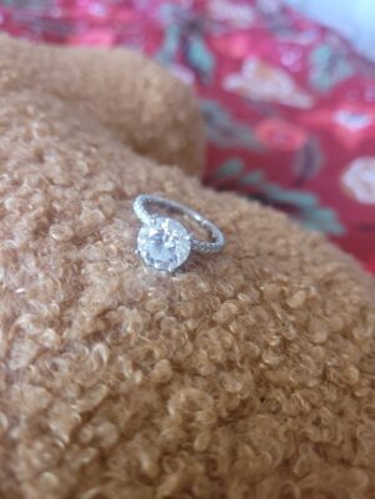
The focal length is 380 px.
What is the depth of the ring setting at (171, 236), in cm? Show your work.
Edge pixels: (136, 239), (224, 238)
Actual size ~ 1.7 cm
Apparent size = sqrt((224 - 136)**2 + (239 - 238)**2) = 88 px
Distance from the camera = focal length * actual size / apparent size = 380 * 1.7 / 88 = 7.3 cm
